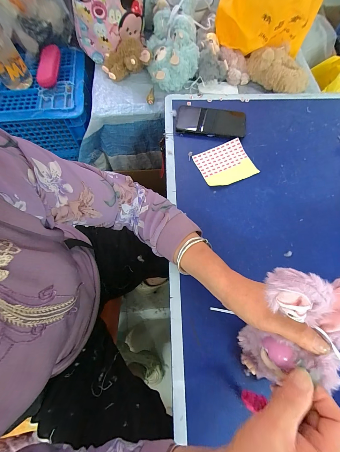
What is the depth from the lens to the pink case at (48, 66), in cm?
54.0
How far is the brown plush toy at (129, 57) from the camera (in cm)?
55.1
